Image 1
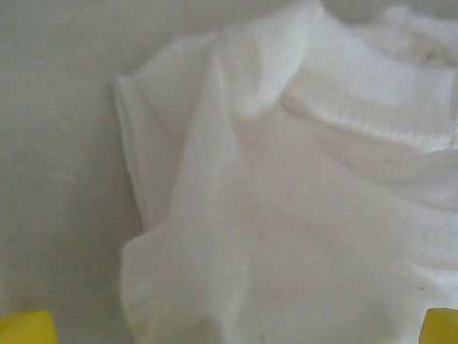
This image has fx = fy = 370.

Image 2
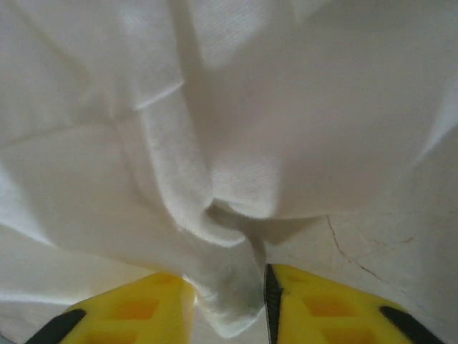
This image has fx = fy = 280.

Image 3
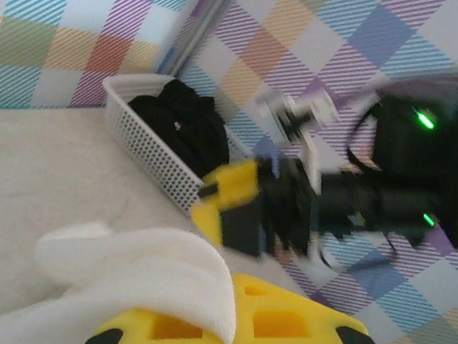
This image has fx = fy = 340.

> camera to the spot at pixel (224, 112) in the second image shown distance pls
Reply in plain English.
Its depth is about 84 millimetres.
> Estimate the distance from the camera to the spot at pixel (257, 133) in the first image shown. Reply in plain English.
Roughly 111 millimetres.
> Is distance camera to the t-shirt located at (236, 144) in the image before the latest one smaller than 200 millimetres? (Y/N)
Y
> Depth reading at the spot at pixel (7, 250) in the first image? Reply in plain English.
The depth is 95 millimetres.
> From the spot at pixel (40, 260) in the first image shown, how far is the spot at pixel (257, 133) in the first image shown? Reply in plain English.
They're about 71 millimetres apart.
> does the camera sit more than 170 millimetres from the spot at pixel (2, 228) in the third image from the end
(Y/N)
N
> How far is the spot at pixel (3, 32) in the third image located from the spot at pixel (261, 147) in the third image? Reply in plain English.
The distance is about 545 millimetres.
